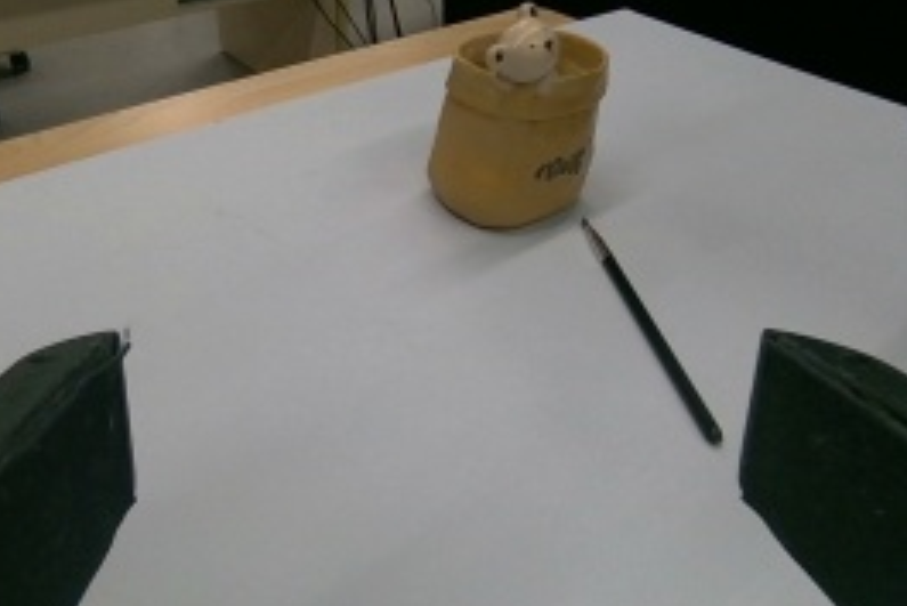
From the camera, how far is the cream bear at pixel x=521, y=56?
It's roughly 12.4 in from the lens.

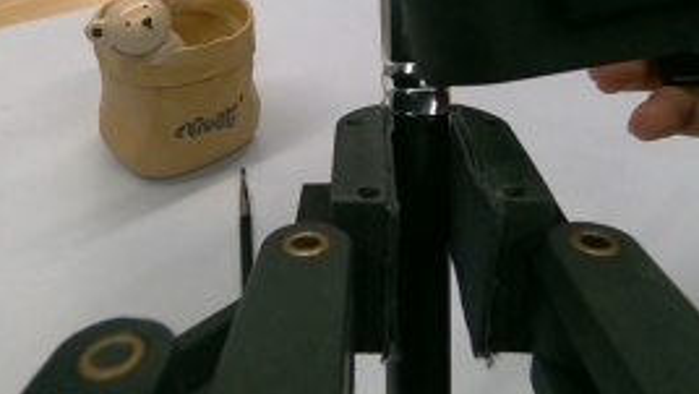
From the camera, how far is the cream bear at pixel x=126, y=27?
It's roughly 9.3 in from the lens.

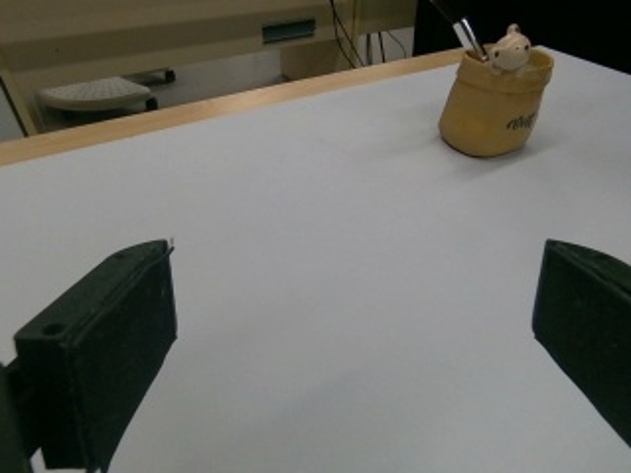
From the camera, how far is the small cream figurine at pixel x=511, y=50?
It's roughly 12.5 in from the lens.

